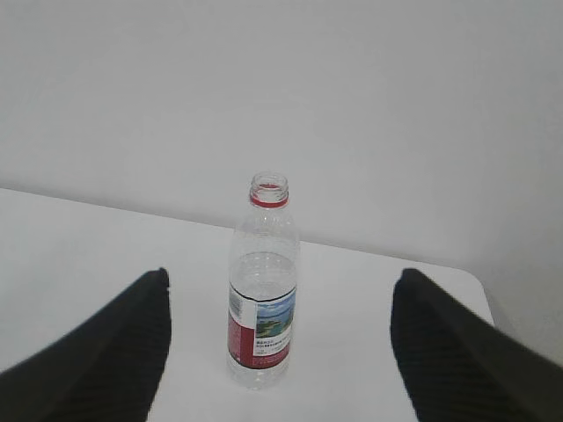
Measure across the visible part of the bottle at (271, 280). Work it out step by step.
Physical size ≈ 5.6 cm
Edges: (229, 277), (295, 283)
Apparent size = √((295 − 229)² + (283 − 277)²) = 66 px
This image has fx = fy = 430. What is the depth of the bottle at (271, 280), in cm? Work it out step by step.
Distance = focal length × physical size ÷ apparent size = 430 × 5.6 ÷ 66 = 36.5 cm
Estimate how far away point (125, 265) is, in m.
0.562
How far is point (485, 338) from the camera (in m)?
0.082
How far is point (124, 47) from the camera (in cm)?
56.1
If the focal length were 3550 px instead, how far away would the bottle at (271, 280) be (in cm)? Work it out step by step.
Distance = focal length × physical size ÷ apparent size = 3550 × 5.6 ÷ 66 = 301.2 cm
